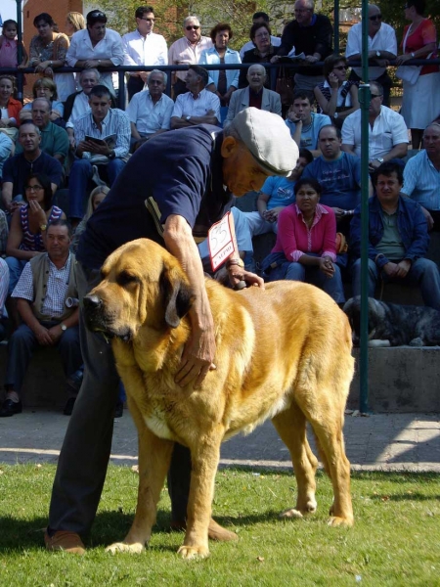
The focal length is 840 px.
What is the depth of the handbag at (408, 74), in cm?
1267.2
